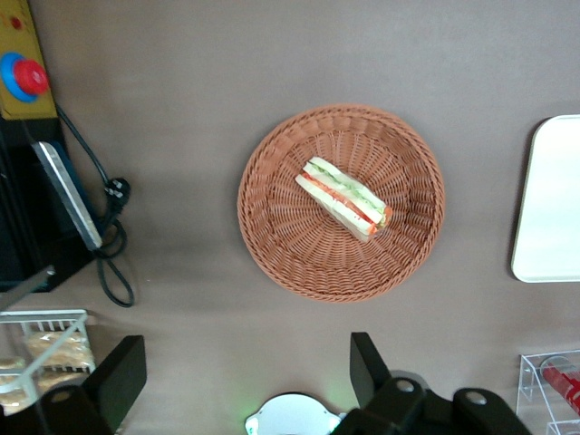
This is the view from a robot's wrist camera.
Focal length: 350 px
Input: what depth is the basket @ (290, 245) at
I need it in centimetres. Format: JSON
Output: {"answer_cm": 56.0}
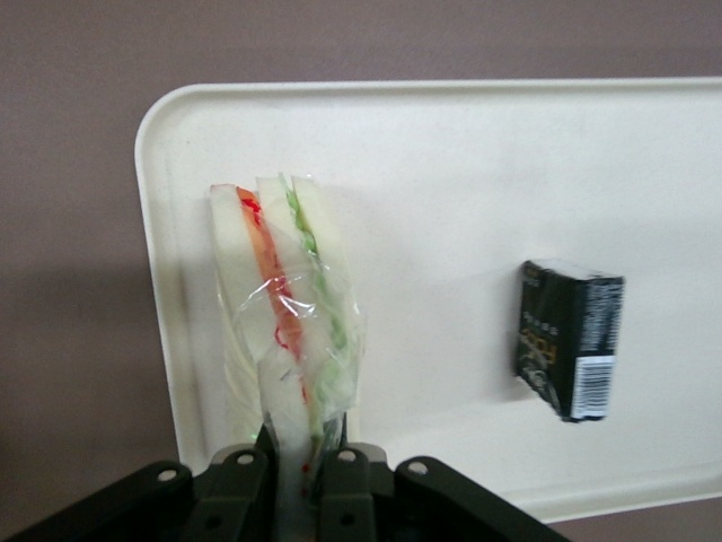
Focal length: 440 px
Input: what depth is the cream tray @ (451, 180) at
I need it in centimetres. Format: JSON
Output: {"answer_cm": 23.5}
